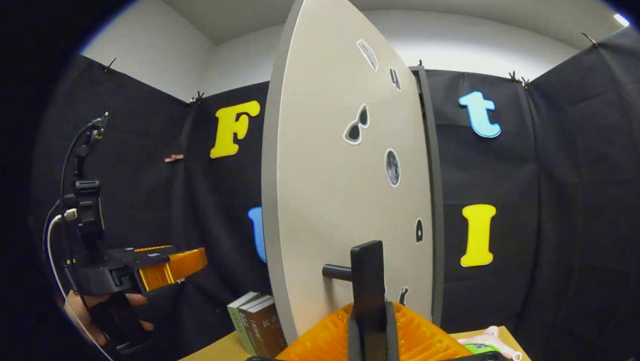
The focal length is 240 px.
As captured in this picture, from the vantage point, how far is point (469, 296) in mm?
703

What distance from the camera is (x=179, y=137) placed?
1.064 m

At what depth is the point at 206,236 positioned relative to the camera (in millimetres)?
969

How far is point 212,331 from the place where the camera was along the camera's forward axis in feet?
2.978

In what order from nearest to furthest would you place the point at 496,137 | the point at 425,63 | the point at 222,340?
the point at 222,340
the point at 496,137
the point at 425,63

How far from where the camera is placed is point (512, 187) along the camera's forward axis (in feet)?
2.310

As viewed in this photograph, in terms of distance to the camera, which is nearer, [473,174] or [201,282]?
[473,174]

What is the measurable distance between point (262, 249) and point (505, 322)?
1.235 metres

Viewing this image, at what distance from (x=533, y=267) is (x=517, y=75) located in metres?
1.134

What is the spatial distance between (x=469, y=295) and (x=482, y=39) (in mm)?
1592

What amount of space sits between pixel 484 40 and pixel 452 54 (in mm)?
342

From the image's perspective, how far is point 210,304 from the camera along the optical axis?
933 millimetres

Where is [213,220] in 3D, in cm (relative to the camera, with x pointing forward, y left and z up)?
(96.6, 50.0, -19.5)

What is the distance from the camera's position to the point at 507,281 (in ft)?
2.148

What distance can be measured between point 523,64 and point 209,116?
1.766 meters

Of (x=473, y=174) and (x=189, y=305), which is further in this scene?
(x=189, y=305)

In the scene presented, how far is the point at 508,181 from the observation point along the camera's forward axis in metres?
0.713

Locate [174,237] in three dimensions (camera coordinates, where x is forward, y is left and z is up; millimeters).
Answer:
(987, 778, -301)

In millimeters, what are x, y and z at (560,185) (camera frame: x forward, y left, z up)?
(529, -930, 6)

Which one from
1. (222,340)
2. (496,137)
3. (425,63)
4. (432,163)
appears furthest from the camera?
(425,63)

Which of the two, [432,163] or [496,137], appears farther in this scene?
[496,137]

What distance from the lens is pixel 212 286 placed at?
94.7 centimetres

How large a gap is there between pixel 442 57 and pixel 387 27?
40.0cm
